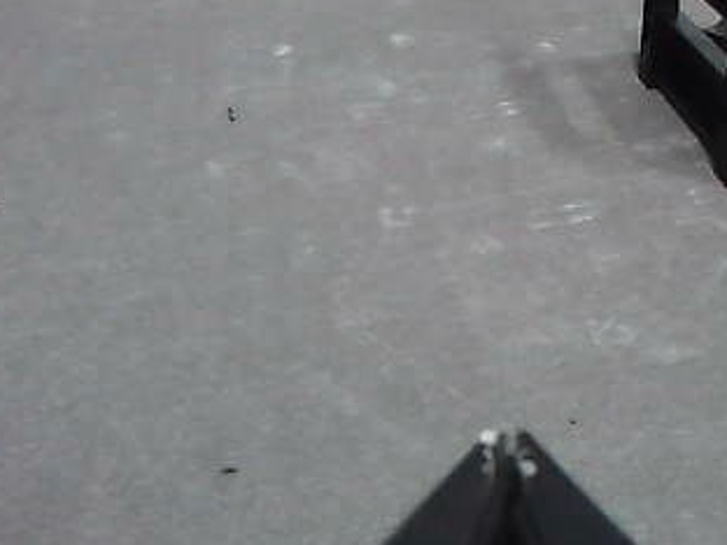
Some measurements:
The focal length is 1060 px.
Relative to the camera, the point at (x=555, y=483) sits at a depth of 11.4 cm.
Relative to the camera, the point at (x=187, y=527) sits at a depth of 29.6 cm.
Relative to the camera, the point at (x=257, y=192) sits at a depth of 45.0 cm.
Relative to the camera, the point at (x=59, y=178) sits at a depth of 47.1 cm.
